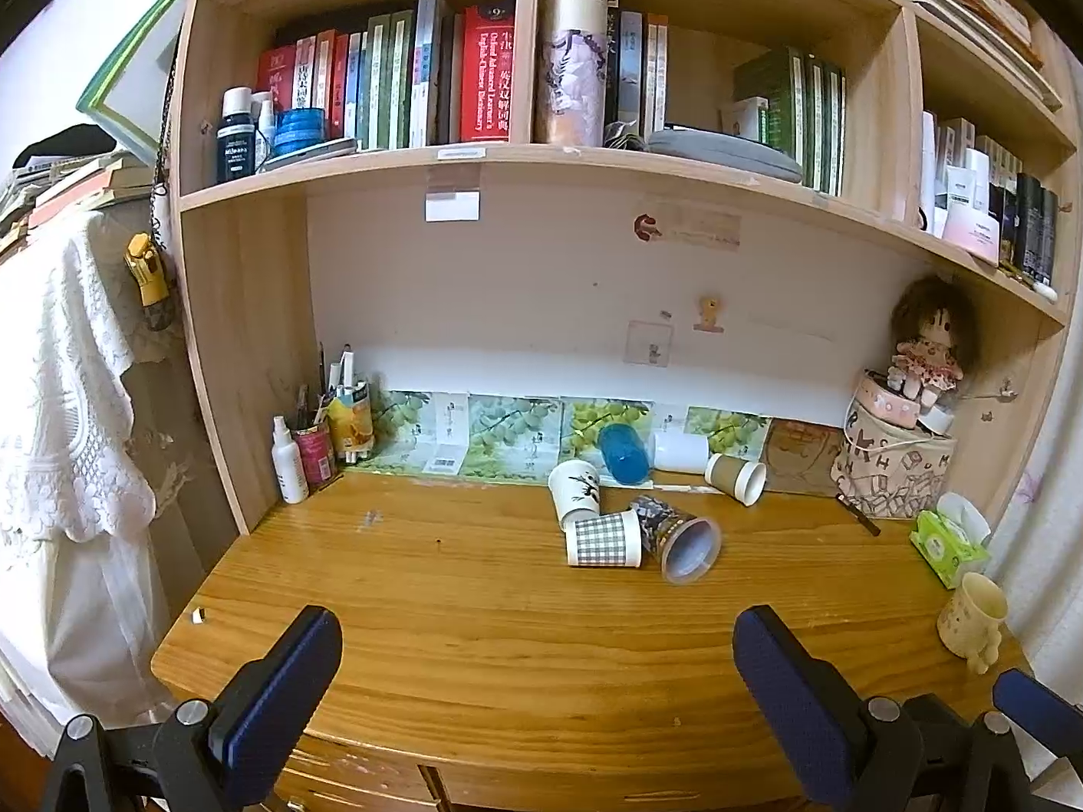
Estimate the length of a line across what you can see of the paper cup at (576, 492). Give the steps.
Actual size ≈ 6.6 cm
Opposite edges: (553, 499), (599, 486)
Size in pixels = √((599 − 553)² + (499 − 486)²) = 48 px
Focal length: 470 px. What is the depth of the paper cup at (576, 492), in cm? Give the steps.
Distance = focal length × actual size / size in pixels = 470 × 6.6 / 48 = 64.6 cm
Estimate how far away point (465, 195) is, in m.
0.612
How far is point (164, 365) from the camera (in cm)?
45.6
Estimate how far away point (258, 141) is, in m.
0.391
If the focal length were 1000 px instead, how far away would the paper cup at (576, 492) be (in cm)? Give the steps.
Distance = focal length × actual size / size in pixels = 1000 × 6.6 / 48 = 137.5 cm
